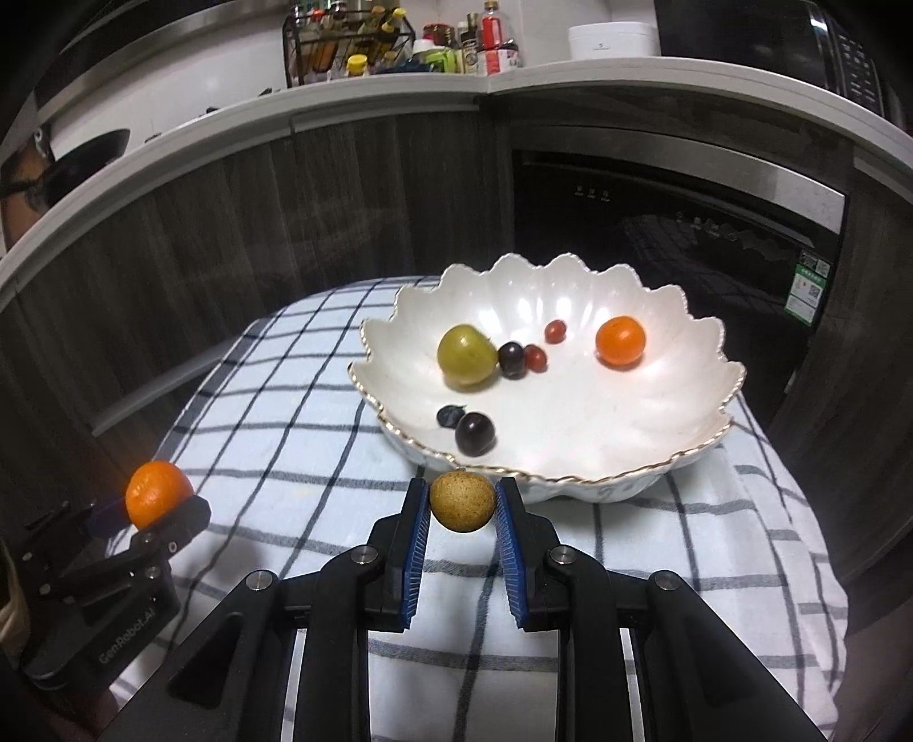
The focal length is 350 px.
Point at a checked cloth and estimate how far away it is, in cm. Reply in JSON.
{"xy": [296, 470], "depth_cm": 24.5}
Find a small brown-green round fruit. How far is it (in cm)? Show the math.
Pixel: (461, 495)
Opposite edges: (462, 470), (462, 532)
Apparent size = 532 - 470 = 62 px
Physical size: about 2.1 cm
Depth = focal length * physical size / apparent size = 350 * 2.1 / 62 = 11.9 cm
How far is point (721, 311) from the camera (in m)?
0.382
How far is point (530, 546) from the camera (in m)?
0.080
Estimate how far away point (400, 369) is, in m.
0.280
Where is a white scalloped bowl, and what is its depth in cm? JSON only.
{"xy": [591, 431], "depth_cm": 24.0}
